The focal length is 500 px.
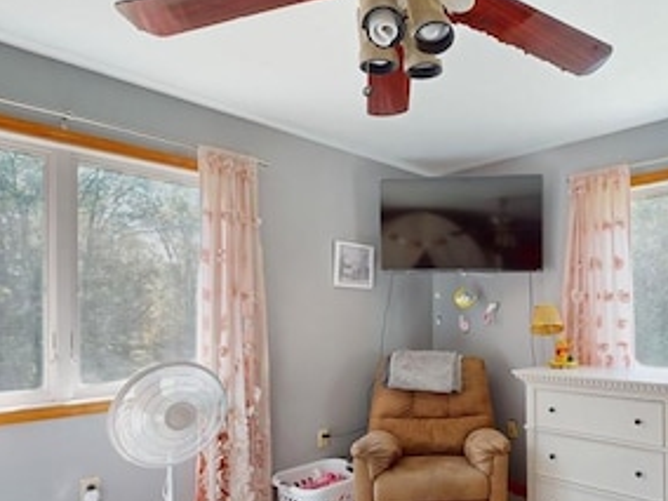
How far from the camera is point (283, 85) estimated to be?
2672 mm

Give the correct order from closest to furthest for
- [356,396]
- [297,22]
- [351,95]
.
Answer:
[297,22] < [351,95] < [356,396]

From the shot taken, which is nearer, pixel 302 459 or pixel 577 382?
pixel 577 382

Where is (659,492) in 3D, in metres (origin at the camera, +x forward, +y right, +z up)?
(1.81, 1.43, -1.07)

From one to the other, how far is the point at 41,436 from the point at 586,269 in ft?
9.05

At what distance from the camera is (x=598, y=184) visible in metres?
2.70

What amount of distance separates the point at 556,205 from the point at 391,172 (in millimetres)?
1207

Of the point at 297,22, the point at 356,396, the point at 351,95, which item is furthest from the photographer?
the point at 356,396

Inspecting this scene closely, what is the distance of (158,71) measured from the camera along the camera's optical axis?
8.92ft

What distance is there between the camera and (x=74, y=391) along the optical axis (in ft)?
8.61

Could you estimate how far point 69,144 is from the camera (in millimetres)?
2684

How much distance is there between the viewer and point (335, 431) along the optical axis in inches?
127

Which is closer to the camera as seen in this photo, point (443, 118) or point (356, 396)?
point (443, 118)

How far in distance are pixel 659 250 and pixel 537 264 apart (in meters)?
0.72

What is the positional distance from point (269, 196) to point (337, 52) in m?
1.07

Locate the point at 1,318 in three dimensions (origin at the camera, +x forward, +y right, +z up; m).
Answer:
(2.55, -1.27, -0.31)

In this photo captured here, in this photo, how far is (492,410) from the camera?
119 inches

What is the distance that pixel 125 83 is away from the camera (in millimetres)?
2855

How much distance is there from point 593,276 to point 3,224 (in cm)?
280

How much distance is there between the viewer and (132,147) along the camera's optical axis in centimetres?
282

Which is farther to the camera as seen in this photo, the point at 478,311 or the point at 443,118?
the point at 478,311

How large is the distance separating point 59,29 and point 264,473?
7.13 ft

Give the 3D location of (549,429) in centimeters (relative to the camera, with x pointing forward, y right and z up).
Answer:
(233, 111, -93)
